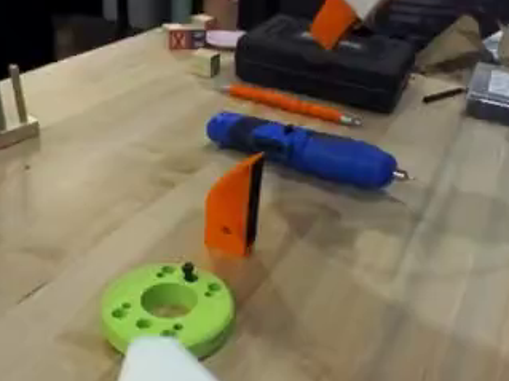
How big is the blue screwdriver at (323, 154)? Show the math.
Physical span ≈ 22.1 cm
Edges: (207, 126), (408, 176)
Span in pixels = √((408 − 207)² + (176 − 126)²) = 207 px
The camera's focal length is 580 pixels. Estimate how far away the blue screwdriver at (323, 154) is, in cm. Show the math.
Depth = focal length × physical span / span in pixels = 580 × 22.1 / 207 = 61.9 cm
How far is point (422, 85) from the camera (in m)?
0.903
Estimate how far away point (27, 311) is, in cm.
40.1
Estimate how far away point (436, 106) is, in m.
0.833
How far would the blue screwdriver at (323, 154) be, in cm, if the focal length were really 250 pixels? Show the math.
Depth = focal length × physical span / span in pixels = 250 × 22.1 / 207 = 26.7 cm
